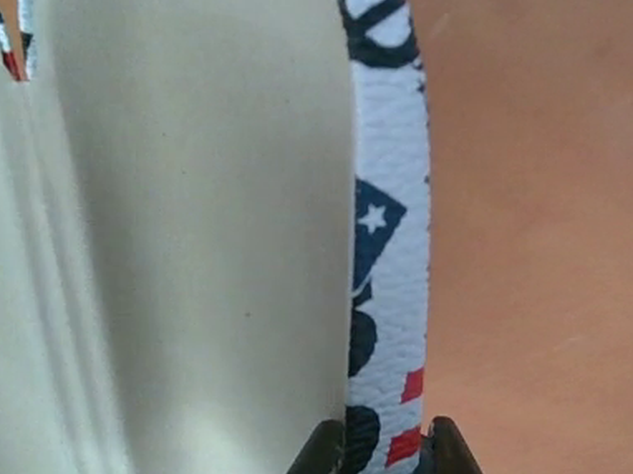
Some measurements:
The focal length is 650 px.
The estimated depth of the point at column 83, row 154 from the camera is 17.4cm.
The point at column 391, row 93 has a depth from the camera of 6.5cm.
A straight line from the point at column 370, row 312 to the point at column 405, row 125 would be 2.0cm long.
